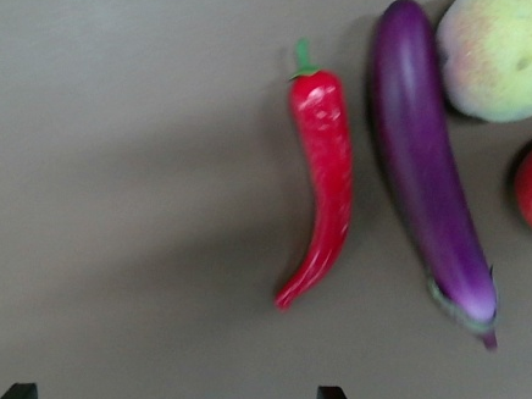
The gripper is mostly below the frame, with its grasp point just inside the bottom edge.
**To center the gripper on the eggplant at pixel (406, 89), go left or right?**
right

**From the fingertips, how far forward (along the gripper axis) is the eggplant?**
11.4 cm forward.

